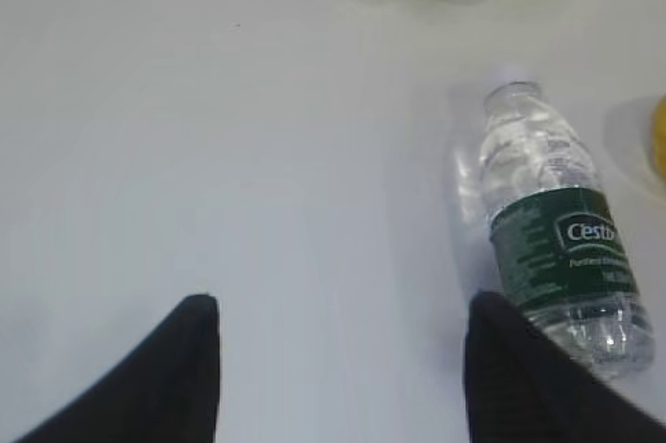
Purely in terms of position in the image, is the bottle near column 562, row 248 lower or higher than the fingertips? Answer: higher
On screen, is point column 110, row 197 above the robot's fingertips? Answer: yes
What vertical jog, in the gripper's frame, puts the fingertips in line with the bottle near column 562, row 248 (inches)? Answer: 3 inches down
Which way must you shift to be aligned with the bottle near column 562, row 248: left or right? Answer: right
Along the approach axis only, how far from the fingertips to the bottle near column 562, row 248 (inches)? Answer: approximately 7 inches
